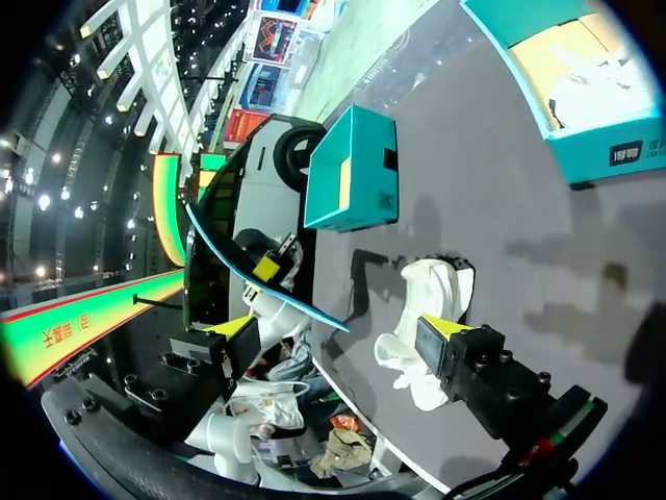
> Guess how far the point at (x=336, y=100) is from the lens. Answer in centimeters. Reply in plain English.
Looking through the camera, the point at (x=336, y=100) is about 303.4 centimeters away.
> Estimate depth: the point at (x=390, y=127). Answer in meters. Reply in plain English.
The point at (x=390, y=127) lies at roughly 0.552 meters from the camera.
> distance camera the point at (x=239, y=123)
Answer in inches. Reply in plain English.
The distance from the camera to the point at (x=239, y=123) is 224.4 inches.
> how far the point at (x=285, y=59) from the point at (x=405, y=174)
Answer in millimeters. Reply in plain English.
Between the point at (x=285, y=59) and the point at (x=405, y=174), the distance is 7072 millimeters.
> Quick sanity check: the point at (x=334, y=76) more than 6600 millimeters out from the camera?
No.
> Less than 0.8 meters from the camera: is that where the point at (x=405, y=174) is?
Yes.
